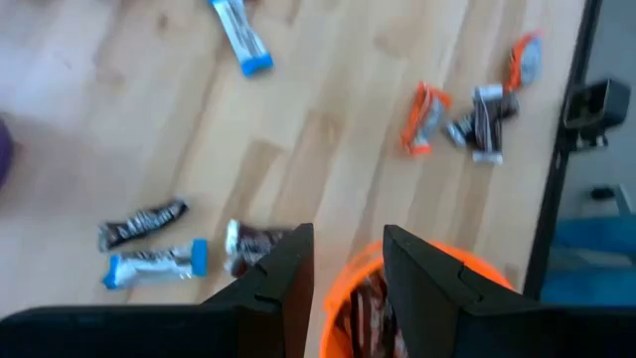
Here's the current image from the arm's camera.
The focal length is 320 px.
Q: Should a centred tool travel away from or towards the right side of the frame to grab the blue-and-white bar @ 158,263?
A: Away from.
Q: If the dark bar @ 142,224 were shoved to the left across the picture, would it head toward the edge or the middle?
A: The edge.
